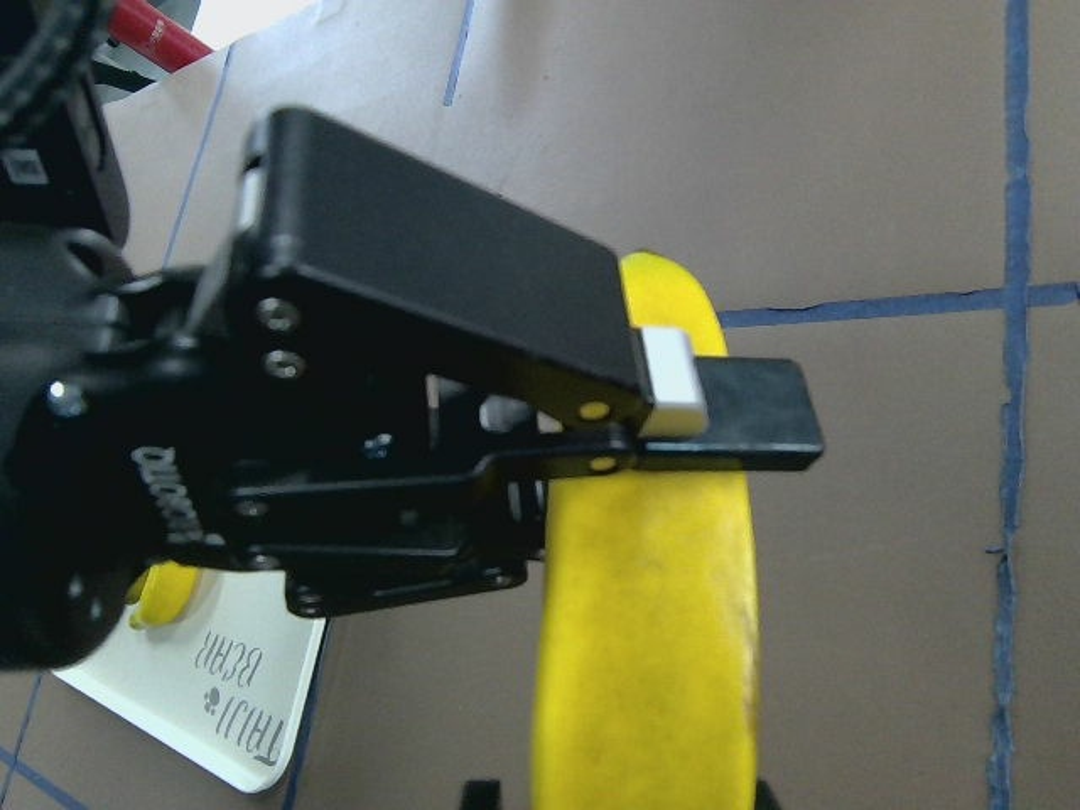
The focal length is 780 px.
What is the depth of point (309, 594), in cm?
16.6
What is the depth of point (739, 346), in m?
0.414
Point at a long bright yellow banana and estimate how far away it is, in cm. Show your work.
Position in the image: (647, 679)
Edges: (542, 641), (756, 641)
Size in the image = 756 - 542 = 214 px
Actual size ≈ 3.6 cm
Distance = focal length * actual size / size in the image = 780 * 3.6 / 214 = 13.1 cm
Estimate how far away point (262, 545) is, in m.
0.147
